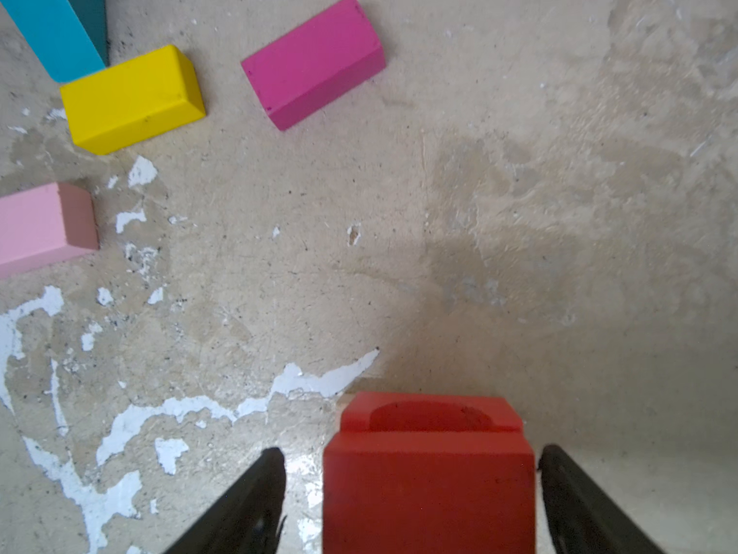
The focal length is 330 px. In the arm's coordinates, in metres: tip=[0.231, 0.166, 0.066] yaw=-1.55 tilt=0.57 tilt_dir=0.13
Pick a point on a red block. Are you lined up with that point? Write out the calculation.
Red block: at (429, 461)
Spot straight below the gripper: (406, 468)
Error right in the image ≈ 0.006 m
Error up in the image ≈ 0.003 m
Image right, in the arm's axes = (cos(yaw), sin(yaw)) = (cos(-1.55), sin(-1.55)) = (0.021, -1.000)
Image up, in the arm's axes = (-sin(yaw), cos(yaw)) = (1.000, 0.021)
Move = error right × image right + error up × image up = 0.006 × (0.021, -1.000) + 0.003 × (1.000, 0.021) = (0.003, -0.006) m
New position = tip + move = (0.231, 0.166) + (0.003, -0.006) = (0.234, 0.160) m
Length of the move = √(0.003² + (-0.006)²) = 0.007 m
Lined up (within 0.02 m)? 0.007 < 0.02, so yes
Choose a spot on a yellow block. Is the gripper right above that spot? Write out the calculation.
Yellow block: at (135, 101)
Spot straight below the gripper: (406, 468)
Error right in the image ≈ -0.129 m
Error up in the image ≈ 0.134 m
Image right, in the arm's axes = (cos(yaw), sin(yaw)) = (cos(-1.55), sin(-1.55)) = (0.021, -1.000)
Image up, in the arm's axes = (-sin(yaw), cos(yaw)) = (1.000, 0.021)
Move = error right × image right + error up × image up = -0.129 × (0.021, -1.000) + 0.134 × (1.000, 0.021) = (0.131, 0.132) m
New position = tip + move = (0.231, 0.166) + (0.131, 0.132) = (0.362, 0.298) m
Length of the move = √(0.131² + 0.132²) = 0.186 m
Lined up (within 0.02 m)? 0.186 ≥ 0.02, so no
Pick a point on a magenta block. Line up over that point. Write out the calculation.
Magenta block: at (329, 54)
Spot straight below the gripper: (406, 468)
Error right in the image ≈ -0.038 m
Error up in the image ≈ 0.151 m
Image right, in the arm's axes = (cos(yaw), sin(yaw)) = (cos(-1.55), sin(-1.55)) = (0.021, -1.000)
Image up, in the arm's axes = (-sin(yaw), cos(yaw)) = (1.000, 0.021)
Move = error right × image right + error up × image up = -0.038 × (0.021, -1.000) + 0.151 × (1.000, 0.021) = (0.150, 0.041) m
New position = tip + move = (0.231, 0.166) + (0.150, 0.041) = (0.381, 0.207) m
Length of the move = √(0.150² + 0.041²) = 0.156 m
Already lined up (within 0.02 m)? 0.156 ≥ 0.02, so no
